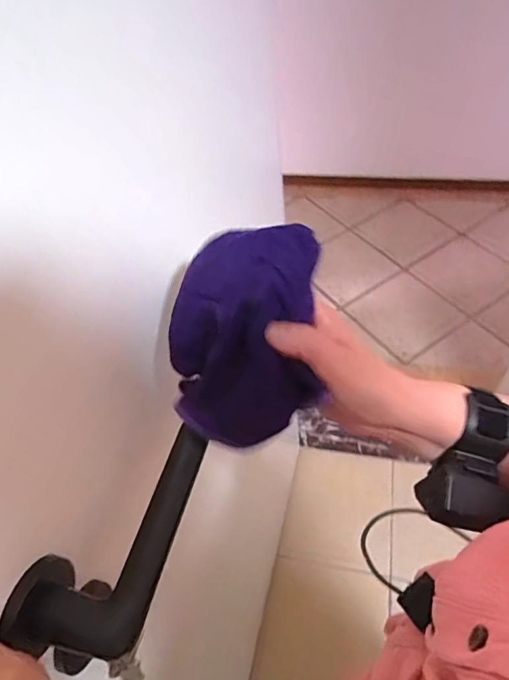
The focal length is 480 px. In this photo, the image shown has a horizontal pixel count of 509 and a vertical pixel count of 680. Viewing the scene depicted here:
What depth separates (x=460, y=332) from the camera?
150.2 cm

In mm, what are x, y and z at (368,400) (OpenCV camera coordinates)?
(72, 38, 302)

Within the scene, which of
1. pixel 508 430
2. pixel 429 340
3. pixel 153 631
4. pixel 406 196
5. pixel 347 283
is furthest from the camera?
pixel 406 196

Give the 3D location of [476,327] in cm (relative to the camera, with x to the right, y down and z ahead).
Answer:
(70.3, -3.9, 150.7)

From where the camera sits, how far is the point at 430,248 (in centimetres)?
173.7

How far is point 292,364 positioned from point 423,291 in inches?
55.91

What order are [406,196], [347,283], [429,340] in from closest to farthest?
[429,340]
[347,283]
[406,196]

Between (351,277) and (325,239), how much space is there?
26.8cm

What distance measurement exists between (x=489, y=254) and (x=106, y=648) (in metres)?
1.753

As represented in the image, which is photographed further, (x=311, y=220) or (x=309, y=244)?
(x=311, y=220)

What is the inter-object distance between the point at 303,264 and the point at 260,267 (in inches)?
1.03

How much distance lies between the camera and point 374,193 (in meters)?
1.857

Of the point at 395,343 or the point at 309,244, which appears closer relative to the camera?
the point at 309,244

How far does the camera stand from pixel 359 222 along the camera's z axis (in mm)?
1886

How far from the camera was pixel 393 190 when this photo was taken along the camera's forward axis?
1875mm

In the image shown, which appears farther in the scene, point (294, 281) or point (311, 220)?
point (311, 220)

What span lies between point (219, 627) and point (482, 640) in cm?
70.2

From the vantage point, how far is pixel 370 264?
1.715 meters

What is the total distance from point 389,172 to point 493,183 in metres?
0.392

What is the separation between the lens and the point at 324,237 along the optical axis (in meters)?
1.882

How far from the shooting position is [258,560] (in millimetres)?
863

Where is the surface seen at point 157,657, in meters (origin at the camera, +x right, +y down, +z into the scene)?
(-0.150, 0.489, 0.738)

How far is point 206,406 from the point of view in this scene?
0.973 feet
